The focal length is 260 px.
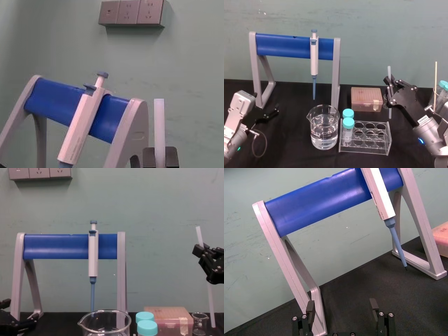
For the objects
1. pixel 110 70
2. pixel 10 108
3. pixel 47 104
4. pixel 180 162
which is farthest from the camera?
pixel 10 108

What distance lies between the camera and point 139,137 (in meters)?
0.384

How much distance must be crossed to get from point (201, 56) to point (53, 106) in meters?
0.433

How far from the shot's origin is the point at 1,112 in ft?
4.425

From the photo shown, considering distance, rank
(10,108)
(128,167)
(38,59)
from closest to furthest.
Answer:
(128,167)
(38,59)
(10,108)

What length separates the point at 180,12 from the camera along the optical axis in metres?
0.770

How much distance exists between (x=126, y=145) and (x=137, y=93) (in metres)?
0.485

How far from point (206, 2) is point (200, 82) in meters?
0.234

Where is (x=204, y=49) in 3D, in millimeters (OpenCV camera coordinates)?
(260, -98, 711)

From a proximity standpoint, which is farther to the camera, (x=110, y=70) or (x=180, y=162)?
(x=110, y=70)

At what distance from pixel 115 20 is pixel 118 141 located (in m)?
0.601

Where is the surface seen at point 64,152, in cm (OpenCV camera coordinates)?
(-6.5, 9.6, 39.3)

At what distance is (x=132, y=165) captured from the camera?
407 mm

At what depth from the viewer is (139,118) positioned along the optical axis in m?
0.378

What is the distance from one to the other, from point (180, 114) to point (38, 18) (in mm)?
834

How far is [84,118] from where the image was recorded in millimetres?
402

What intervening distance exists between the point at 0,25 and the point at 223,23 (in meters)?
1.202

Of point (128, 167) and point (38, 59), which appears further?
point (38, 59)

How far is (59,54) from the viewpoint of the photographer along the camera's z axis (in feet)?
3.657

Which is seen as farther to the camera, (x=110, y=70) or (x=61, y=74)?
(x=61, y=74)

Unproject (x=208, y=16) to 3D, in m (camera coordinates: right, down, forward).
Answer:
(0.275, -0.193, 0.711)

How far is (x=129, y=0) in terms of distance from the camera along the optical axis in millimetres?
859

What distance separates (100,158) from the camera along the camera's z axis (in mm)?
914
